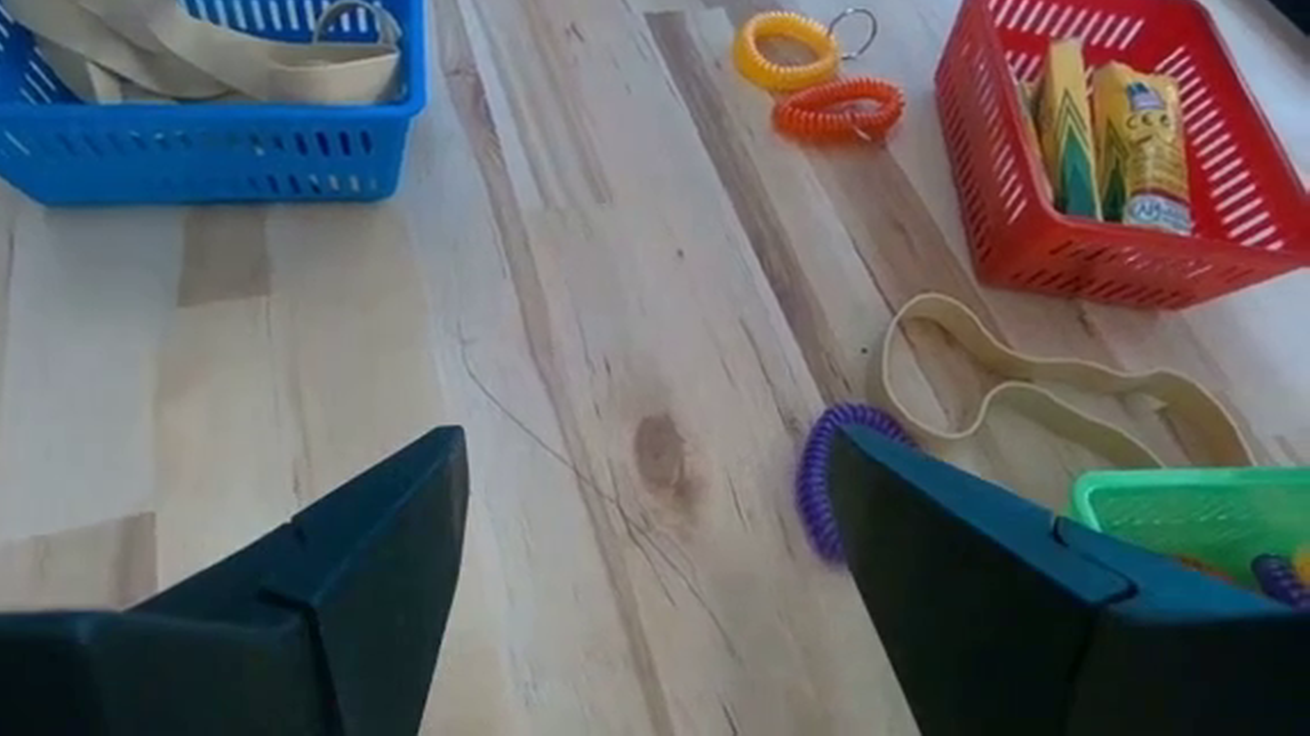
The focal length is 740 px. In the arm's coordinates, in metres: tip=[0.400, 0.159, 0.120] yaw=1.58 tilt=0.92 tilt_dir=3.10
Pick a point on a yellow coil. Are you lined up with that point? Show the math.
Yellow coil: pixel (783, 51)
Where the gripper would land if lowered vertically: (598, 617)
Offset right in the image ≈ 0.091 m
Offset up in the image ≈ 0.267 m
Image right, in the arm's axes = (cos(yaw), sin(yaw)) = (cos(1.58), sin(1.58)) = (-0.009, 1.000)
Image up, in the arm's axes = (-sin(yaw), cos(yaw)) = (-1.000, -0.009)
Move = offset right · image right + offset up · image up = 0.091 · (-0.009, 1.000) + 0.267 · (-1.000, -0.009) = (-0.268, 0.089) m
Goal = tip + move = (0.400, 0.159) + (-0.268, 0.089) = (0.132, 0.248) m
Length of the move = √((-0.268)² + 0.089²) = 0.282 m
Lined up (within 0.02 m)? 0.282 ≥ 0.02, so no
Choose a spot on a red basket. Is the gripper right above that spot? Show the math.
Red basket: pixel (1093, 131)
Where the gripper would land if lowered vertically: (598, 617)
Offset right in the image ≈ 0.207 m
Offset up in the image ≈ 0.191 m
Image right, in the arm's axes = (cos(yaw), sin(yaw)) = (cos(1.58), sin(1.58)) = (-0.009, 1.000)
Image up, in the arm's axes = (-sin(yaw), cos(yaw)) = (-1.000, -0.009)
Move = offset right · image right + offset up · image up = 0.207 · (-0.009, 1.000) + 0.191 · (-1.000, -0.009) = (-0.193, 0.205) m
Goal = tip + move = (0.400, 0.159) + (-0.193, 0.205) = (0.207, 0.364) m
Length of the move = √((-0.193)² + 0.205²) = 0.282 m
Lined up (within 0.02 m)? 0.282 ≥ 0.02, so no
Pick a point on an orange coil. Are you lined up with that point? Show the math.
Orange coil: pixel (835, 110)
Where the gripper would land if lowered vertically: (598, 617)
Offset right in the image ≈ 0.111 m
Offset up in the image ≈ 0.226 m
Image right, in the arm's axes = (cos(yaw), sin(yaw)) = (cos(1.58), sin(1.58)) = (-0.009, 1.000)
Image up, in the arm's axes = (-sin(yaw), cos(yaw)) = (-1.000, -0.009)
Move = offset right · image right + offset up · image up = 0.111 · (-0.009, 1.000) + 0.226 · (-1.000, -0.009) = (-0.227, 0.109) m
Goal = tip + move = (0.400, 0.159) + (-0.227, 0.109) = (0.173, 0.268) m
Length of the move = √((-0.227)² + 0.109²) = 0.252 m
Lined up (within 0.02 m)? 0.252 ≥ 0.02, so no
